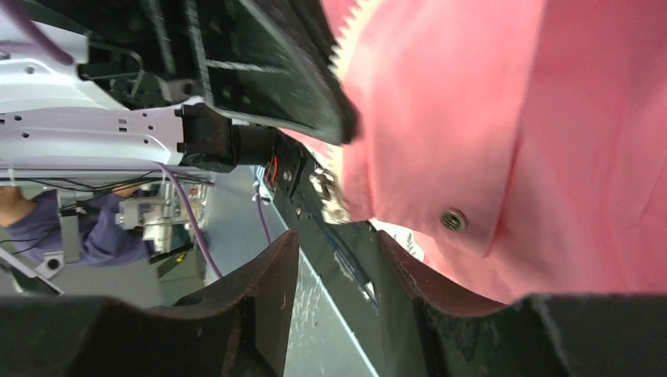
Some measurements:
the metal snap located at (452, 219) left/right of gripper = right
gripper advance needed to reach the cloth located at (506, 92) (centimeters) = 0.6
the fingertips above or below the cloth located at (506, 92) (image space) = below
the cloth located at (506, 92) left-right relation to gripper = right
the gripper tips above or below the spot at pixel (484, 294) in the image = above
